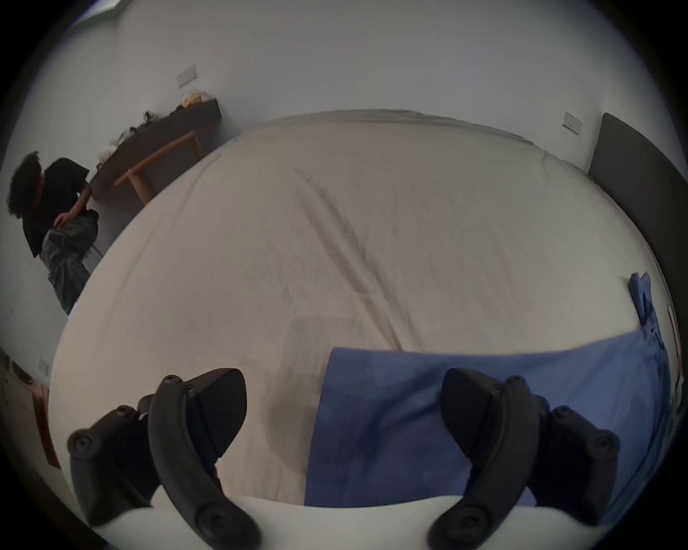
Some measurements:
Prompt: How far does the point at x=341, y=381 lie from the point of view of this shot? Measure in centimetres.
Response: 11 cm

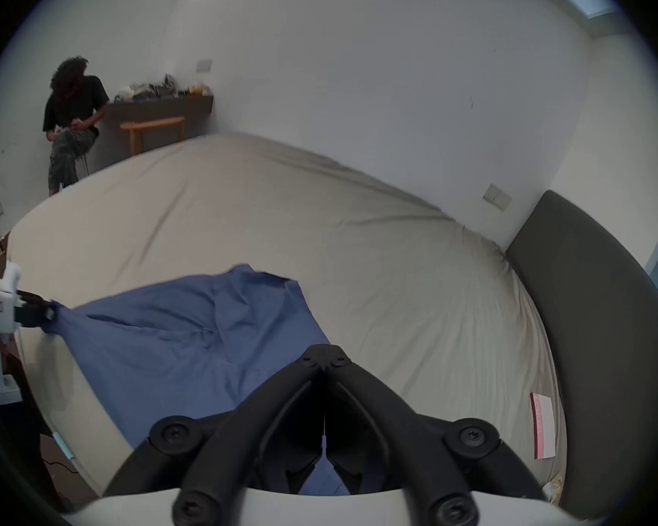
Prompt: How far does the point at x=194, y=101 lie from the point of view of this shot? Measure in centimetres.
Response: 100 cm

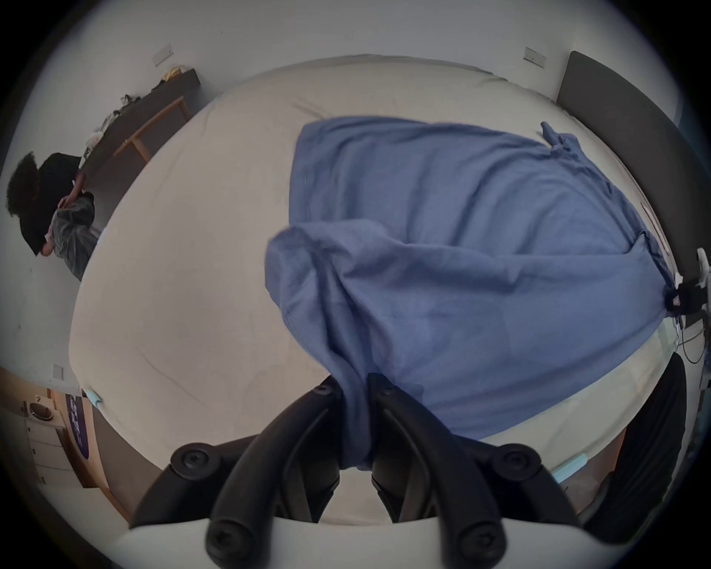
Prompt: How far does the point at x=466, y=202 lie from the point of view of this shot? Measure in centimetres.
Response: 18 cm

